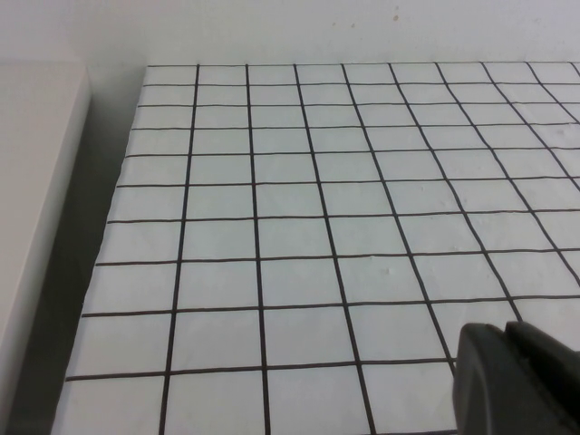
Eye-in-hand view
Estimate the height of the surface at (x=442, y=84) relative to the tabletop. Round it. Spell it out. zero inches
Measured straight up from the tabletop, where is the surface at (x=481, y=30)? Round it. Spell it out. one inch
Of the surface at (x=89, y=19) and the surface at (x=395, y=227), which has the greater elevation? the surface at (x=89, y=19)
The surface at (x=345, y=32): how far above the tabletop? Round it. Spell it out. one inch
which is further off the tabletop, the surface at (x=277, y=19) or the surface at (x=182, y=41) the surface at (x=277, y=19)
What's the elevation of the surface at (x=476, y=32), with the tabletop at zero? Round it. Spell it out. one inch
